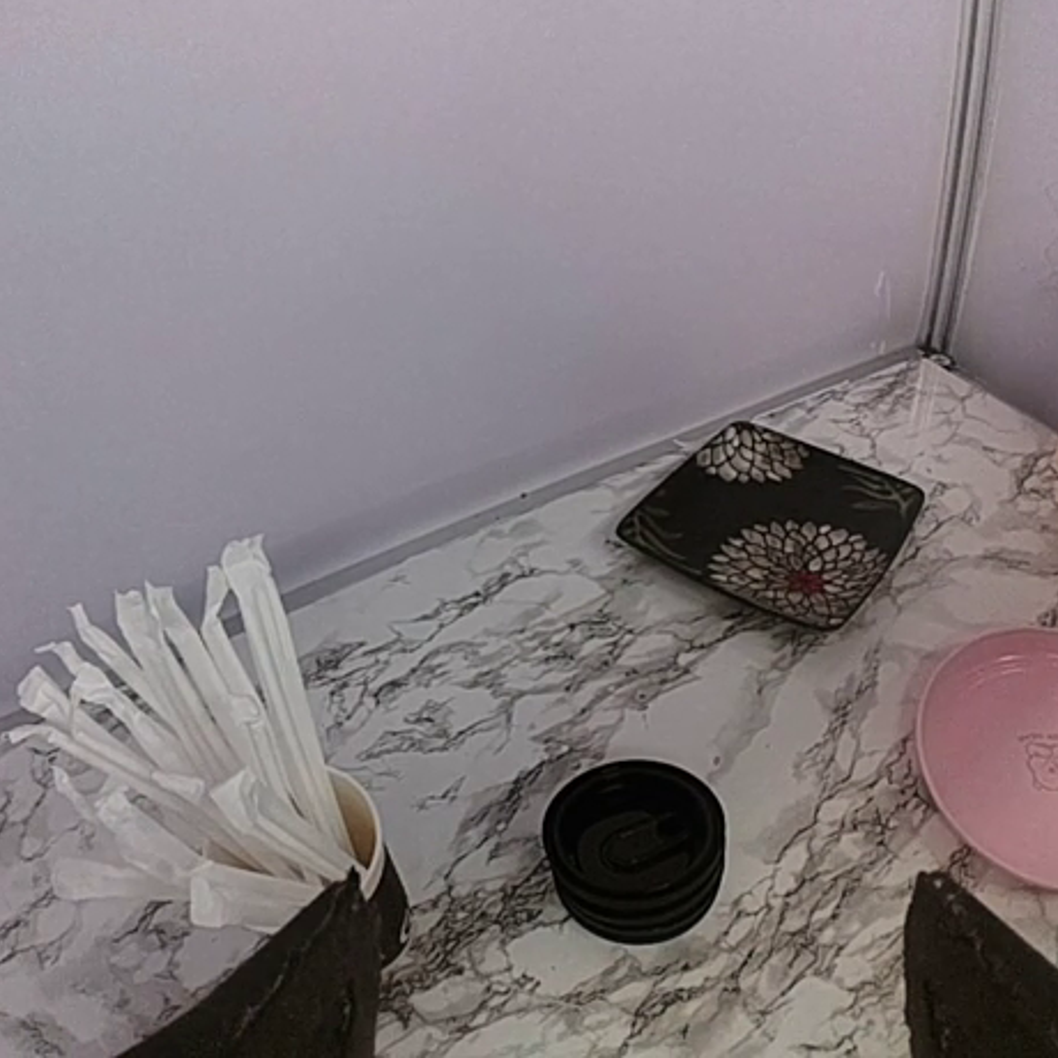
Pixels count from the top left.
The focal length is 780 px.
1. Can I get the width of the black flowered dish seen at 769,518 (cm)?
About 19.3cm.
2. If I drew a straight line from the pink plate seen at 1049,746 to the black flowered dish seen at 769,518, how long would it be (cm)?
About 28.2cm.
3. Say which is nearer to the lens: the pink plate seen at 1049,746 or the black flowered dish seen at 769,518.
The pink plate.
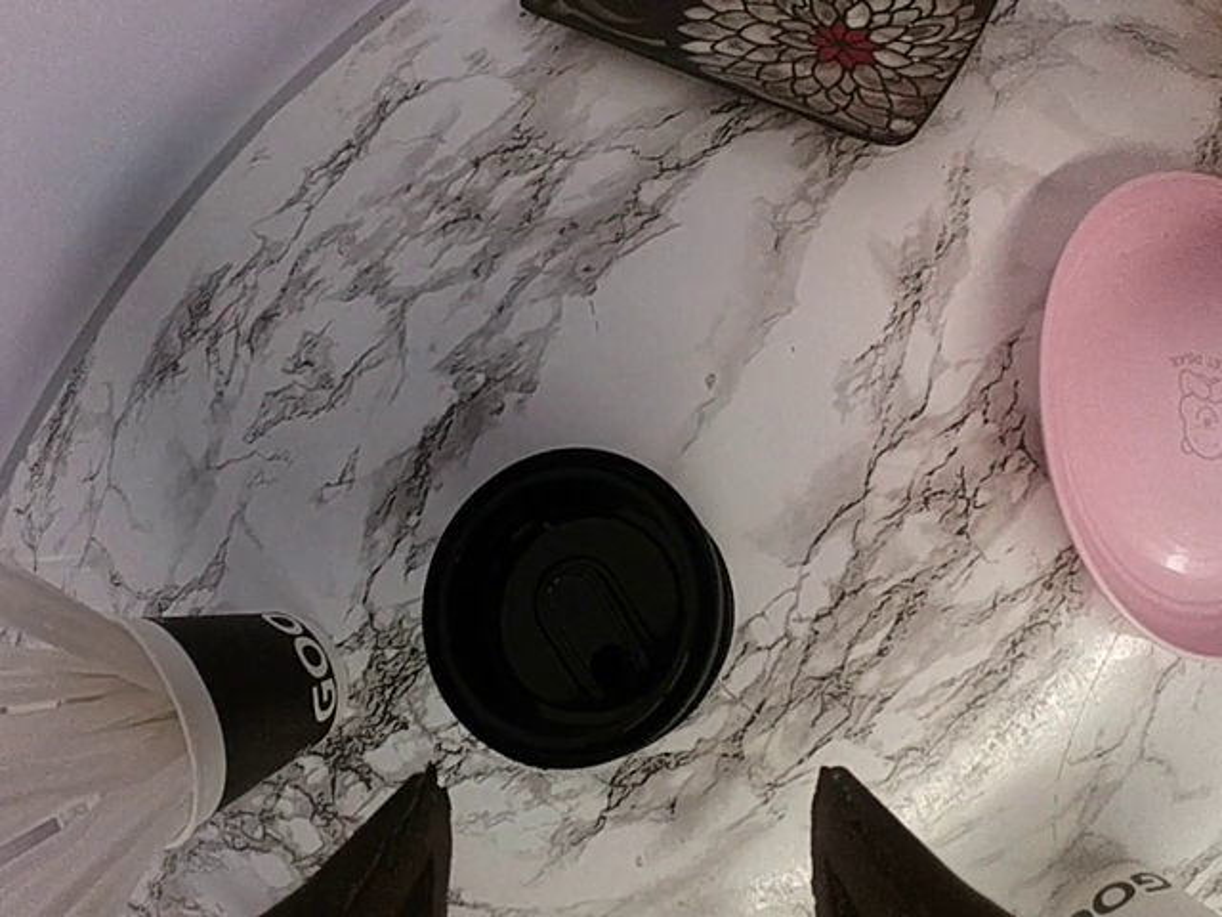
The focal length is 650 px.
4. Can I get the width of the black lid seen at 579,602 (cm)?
About 8.9cm.
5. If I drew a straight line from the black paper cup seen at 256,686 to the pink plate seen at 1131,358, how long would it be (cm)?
About 36.3cm.
